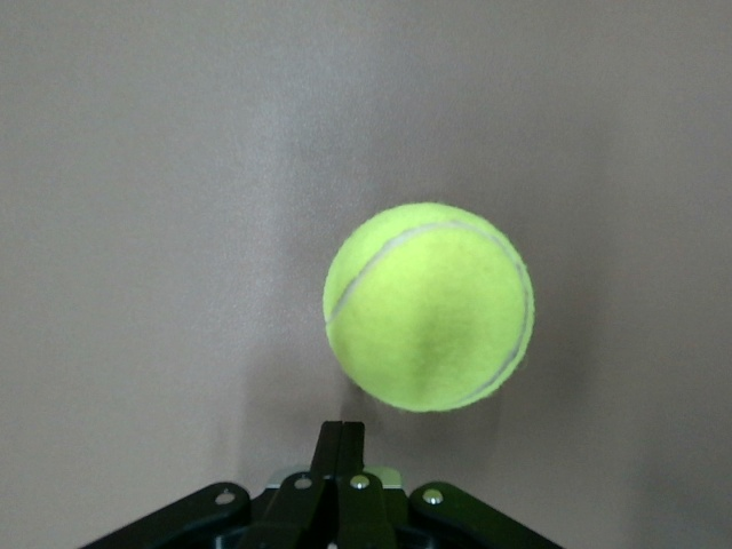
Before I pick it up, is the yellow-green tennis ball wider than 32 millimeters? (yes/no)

yes

